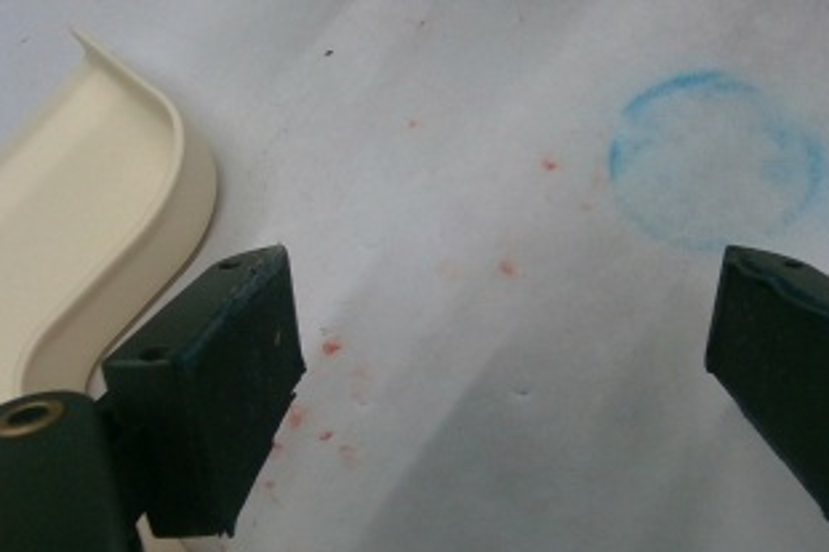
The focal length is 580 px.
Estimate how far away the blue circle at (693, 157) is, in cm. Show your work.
Actual size ≈ 4.5 cm
Edges: (622, 121), (801, 211)
Size in pixels = sqrt((801 - 622)^2 + (211 - 121)^2) = 200 px
Depth = focal length * actual size / size in pixels = 580 * 4.5 / 200 = 13.1 cm
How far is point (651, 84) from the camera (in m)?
0.143
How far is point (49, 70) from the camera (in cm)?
20.9
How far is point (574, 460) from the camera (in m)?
0.114
